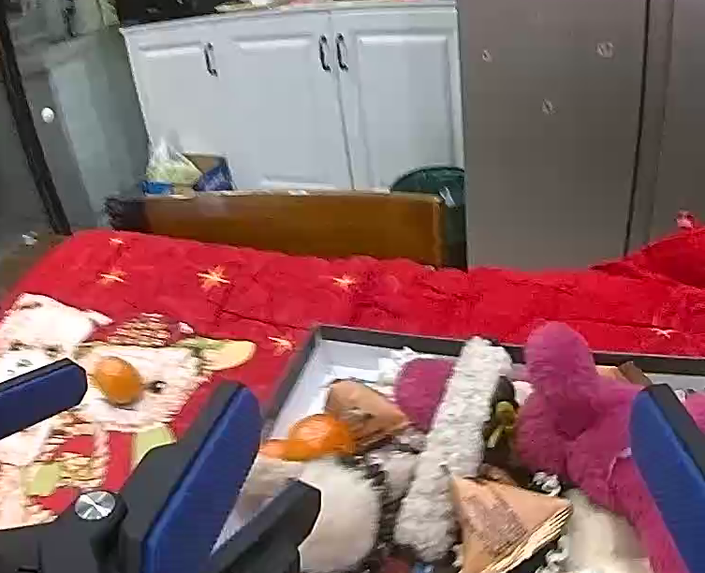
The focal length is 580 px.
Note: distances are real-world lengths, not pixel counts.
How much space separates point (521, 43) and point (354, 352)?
90.3 cm

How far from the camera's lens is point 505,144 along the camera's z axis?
1.215 metres

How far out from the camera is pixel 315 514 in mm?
151

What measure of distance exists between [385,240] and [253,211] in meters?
0.171

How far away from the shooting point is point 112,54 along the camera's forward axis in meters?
2.099

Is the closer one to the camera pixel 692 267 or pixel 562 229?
pixel 692 267

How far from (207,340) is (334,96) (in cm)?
142.6

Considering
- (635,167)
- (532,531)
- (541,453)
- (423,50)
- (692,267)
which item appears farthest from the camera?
(423,50)

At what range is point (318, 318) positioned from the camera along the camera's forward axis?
1.556 ft

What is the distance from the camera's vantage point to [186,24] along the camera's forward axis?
5.840ft

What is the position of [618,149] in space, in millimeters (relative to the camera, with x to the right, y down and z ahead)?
(564, -289, 1108)

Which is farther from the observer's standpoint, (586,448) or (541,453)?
(541,453)

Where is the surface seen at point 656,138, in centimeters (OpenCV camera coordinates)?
(63.6, -30.7, 106.0)

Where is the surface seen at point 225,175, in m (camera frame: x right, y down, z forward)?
(-0.482, -0.403, 2.091)

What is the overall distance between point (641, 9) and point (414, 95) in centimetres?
82.7

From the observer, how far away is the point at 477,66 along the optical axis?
112.4cm

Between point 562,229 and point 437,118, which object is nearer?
point 562,229

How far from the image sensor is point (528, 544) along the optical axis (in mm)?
228

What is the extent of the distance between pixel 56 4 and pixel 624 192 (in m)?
2.230

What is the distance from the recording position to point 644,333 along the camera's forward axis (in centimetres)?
40.1

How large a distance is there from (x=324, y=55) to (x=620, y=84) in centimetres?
95.8

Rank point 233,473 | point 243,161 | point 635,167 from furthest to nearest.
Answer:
1. point 243,161
2. point 635,167
3. point 233,473

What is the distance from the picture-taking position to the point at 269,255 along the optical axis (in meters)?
0.568
